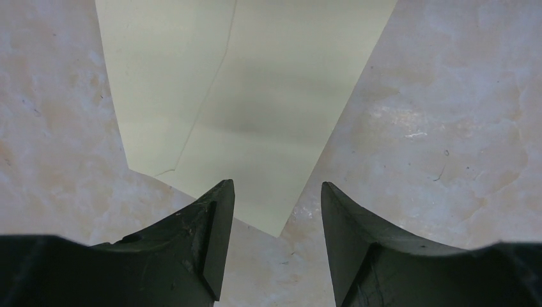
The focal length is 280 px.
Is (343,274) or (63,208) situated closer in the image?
(343,274)

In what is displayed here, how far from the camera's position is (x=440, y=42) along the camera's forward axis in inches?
5.94

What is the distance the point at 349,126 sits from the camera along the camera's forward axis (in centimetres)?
17.5

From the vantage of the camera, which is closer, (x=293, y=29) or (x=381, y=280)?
(x=381, y=280)

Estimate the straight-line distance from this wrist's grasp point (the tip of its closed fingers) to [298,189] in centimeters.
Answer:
4.9

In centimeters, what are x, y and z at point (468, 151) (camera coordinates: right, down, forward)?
(11.6, -0.1, 16.5)

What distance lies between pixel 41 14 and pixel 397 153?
0.868 feet

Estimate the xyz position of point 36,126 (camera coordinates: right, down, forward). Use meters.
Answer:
(-0.199, -0.022, 0.227)

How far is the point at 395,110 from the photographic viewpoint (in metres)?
0.166

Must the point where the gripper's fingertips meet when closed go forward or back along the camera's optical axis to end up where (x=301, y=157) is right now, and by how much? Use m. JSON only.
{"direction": "forward", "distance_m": 0.039}

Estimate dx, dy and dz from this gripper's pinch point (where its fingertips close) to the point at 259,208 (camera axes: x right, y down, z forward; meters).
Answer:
(-0.012, 0.021, 0.057)

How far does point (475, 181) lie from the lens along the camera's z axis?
169 millimetres

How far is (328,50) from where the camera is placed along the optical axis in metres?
0.164

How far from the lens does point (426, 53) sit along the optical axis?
15.4 centimetres

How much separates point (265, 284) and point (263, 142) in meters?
0.121

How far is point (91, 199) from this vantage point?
238mm

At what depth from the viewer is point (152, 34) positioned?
0.182 metres

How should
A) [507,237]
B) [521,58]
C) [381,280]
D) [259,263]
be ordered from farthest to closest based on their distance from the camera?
[259,263]
[507,237]
[521,58]
[381,280]

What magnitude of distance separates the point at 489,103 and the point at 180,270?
179 millimetres

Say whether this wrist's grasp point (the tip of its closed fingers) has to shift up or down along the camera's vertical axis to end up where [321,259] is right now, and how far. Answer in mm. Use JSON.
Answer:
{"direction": "down", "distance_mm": 61}

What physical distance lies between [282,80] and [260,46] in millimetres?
25

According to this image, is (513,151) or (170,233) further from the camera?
(513,151)

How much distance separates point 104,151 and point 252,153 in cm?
12.4

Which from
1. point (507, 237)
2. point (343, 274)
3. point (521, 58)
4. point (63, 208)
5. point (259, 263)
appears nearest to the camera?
point (343, 274)

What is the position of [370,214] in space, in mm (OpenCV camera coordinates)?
(34, 22, 97)

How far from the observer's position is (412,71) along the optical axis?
158 millimetres

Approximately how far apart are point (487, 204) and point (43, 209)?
36.0cm
